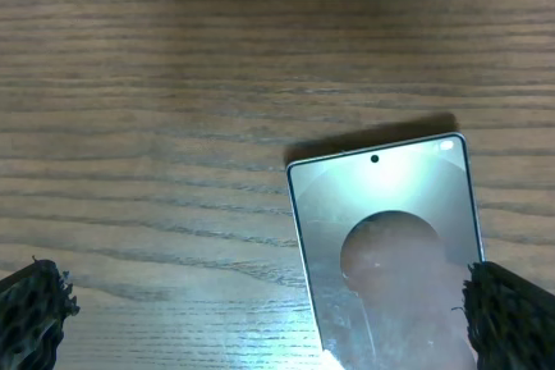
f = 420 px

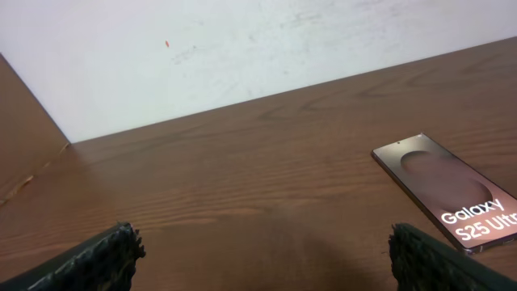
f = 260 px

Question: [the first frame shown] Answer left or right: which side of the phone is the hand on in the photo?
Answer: left

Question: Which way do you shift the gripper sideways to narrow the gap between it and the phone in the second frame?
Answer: right

